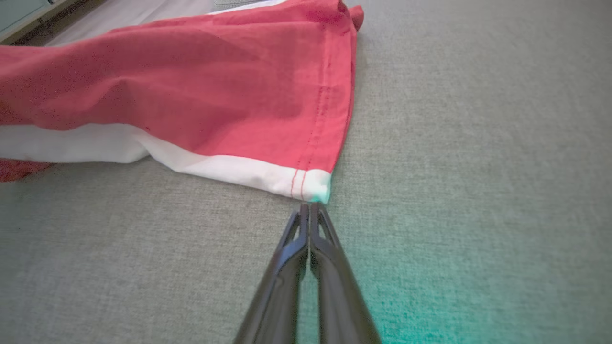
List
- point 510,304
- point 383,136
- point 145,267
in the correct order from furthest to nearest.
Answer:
point 383,136 > point 145,267 > point 510,304

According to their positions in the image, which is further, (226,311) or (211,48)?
(211,48)

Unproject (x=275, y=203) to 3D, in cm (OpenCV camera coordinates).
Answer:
(-1.6, 0.6, 12.0)

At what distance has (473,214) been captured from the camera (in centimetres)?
10.7

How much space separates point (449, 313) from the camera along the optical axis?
9.1 cm

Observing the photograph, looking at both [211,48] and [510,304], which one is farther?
[211,48]

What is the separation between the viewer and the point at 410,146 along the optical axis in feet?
0.421

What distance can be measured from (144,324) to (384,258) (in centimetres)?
11.0

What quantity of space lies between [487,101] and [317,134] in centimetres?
10.7

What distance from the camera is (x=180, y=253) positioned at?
0.114 meters

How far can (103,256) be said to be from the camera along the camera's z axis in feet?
0.390

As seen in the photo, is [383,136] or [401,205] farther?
[383,136]

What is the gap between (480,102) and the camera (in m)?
0.141

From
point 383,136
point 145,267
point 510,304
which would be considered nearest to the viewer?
point 510,304

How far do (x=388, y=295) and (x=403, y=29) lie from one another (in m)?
0.214

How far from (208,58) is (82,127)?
8.7 centimetres

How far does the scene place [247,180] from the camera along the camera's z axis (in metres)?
0.125

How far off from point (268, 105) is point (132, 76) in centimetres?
8.2

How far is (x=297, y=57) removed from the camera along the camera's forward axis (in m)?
0.156

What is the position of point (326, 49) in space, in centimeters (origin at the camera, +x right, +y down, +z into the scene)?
(1.4, -9.7, 16.1)

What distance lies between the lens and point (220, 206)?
12.3cm

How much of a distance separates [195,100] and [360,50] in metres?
0.130

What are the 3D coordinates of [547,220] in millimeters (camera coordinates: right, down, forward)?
(108, 13, 102)
